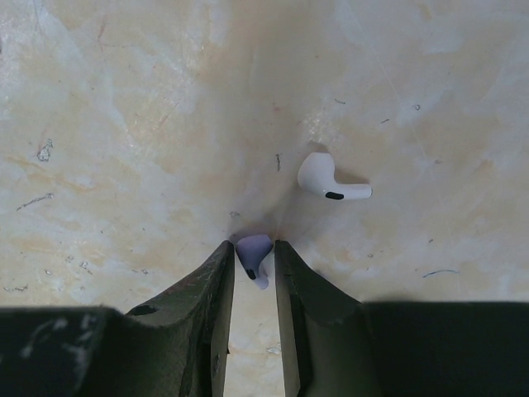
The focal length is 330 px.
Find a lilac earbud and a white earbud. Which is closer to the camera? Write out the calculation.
Lilac earbud: pixel (252, 248), depth: about 14.2 cm
White earbud: pixel (316, 169), depth: about 12.1 cm
Compare the depths: 12.1 < 14.2
Answer: white earbud
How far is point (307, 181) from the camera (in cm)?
12.4
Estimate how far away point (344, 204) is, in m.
0.141
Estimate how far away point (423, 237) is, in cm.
15.2
